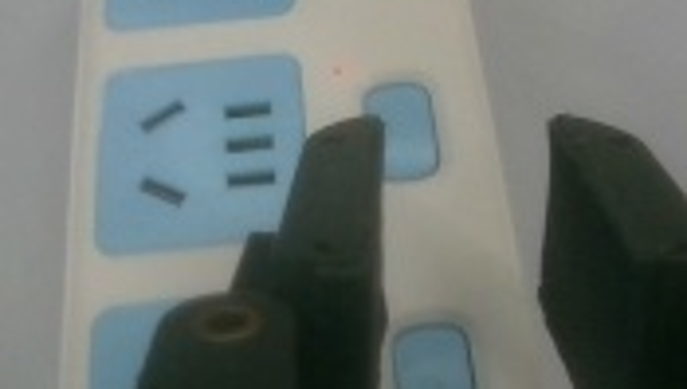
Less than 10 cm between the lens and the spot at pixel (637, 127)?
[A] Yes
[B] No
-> B
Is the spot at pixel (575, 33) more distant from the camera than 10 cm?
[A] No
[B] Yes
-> B
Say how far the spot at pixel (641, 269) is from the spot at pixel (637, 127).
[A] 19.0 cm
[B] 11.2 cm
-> B
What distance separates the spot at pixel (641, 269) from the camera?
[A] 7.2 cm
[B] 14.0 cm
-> A
